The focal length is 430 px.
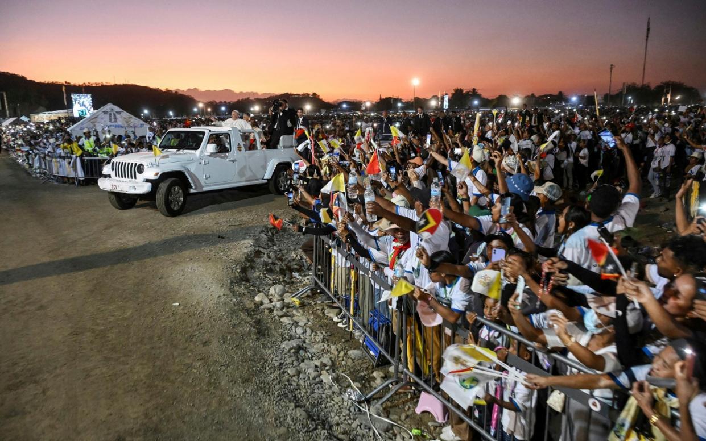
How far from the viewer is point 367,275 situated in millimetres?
4535

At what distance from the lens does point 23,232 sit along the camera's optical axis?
9344 mm

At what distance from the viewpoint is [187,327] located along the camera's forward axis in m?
5.25

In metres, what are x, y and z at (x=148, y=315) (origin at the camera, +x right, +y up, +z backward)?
(-2.64, -1.22, -5.52)

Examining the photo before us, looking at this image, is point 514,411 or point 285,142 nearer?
point 514,411

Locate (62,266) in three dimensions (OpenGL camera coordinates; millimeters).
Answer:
(-4857, -776, -7168)

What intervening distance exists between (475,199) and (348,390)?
2.77 metres

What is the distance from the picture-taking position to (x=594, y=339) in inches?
100

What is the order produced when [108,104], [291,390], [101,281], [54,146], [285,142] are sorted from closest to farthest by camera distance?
[291,390] < [101,281] < [285,142] < [54,146] < [108,104]

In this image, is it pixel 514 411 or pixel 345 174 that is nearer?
pixel 514 411

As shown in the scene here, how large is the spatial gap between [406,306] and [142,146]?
53.1ft

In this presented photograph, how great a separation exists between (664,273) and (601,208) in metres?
1.15

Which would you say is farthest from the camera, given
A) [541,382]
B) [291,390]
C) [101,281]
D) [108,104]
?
[108,104]

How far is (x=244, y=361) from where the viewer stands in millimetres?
4570

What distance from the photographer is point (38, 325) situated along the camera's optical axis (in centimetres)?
523

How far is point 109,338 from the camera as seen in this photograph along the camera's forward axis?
494 cm

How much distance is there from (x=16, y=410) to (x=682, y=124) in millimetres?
20348

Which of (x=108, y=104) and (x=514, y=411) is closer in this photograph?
(x=514, y=411)

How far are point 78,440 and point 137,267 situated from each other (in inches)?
160

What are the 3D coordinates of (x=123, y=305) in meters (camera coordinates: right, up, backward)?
(-3.10, -1.15, -5.79)

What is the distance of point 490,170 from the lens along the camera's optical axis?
759 cm

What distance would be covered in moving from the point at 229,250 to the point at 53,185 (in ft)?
40.6

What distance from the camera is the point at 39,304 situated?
581cm
